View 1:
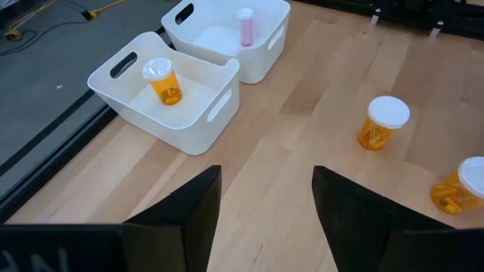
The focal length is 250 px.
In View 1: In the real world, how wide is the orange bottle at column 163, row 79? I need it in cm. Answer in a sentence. A gripper closing on the orange bottle at column 163, row 79 needs an opening of about 4.0 cm.
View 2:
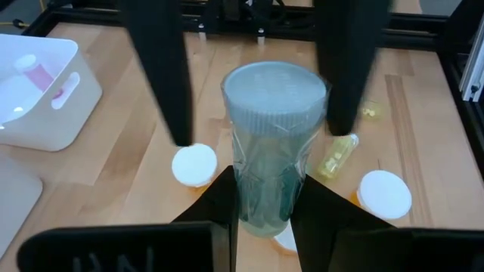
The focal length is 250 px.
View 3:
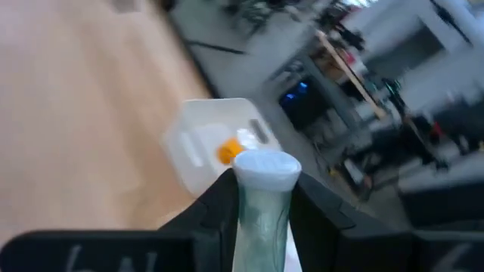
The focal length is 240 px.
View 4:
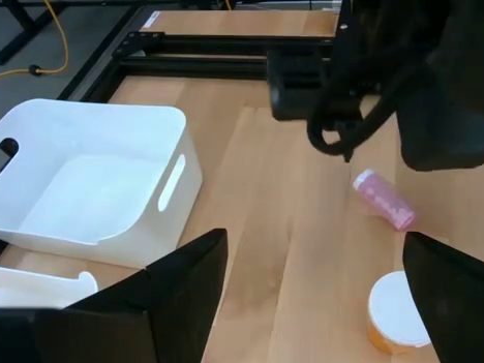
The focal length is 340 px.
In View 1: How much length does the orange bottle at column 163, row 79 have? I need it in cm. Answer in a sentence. The physical length of the orange bottle at column 163, row 79 comes to roughly 7.6 cm.
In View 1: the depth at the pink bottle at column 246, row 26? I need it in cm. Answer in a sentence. The depth of the pink bottle at column 246, row 26 is 44.9 cm.
